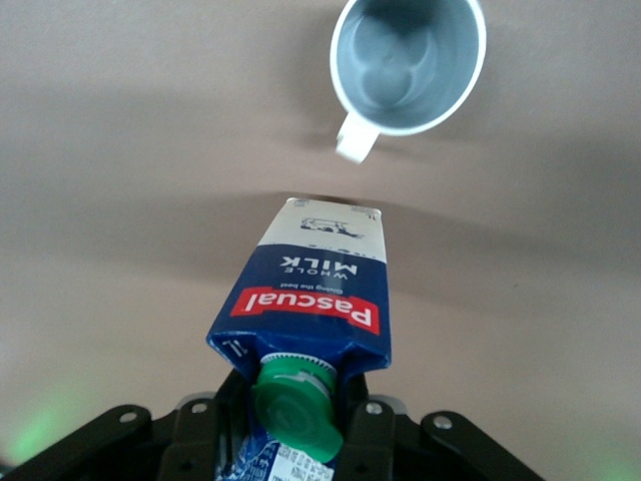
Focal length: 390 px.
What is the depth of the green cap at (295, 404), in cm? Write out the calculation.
Physical span ≈ 3.3 cm
Endpoints: (289, 356), (301, 451)
Span in the image = √((301 − 289)² + (451 − 356)²) = 96 px
Depth = focal length × physical span / span in the image = 390 × 3.3 / 96 = 13.4 cm
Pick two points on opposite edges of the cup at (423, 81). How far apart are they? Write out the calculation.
Physical span ≈ 7.7 cm
Endpoints: (332, 81), (476, 81)
Span in the image = 476 − 332 = 144 px
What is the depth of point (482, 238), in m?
0.347
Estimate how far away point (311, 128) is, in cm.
31.6
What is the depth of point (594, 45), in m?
0.281
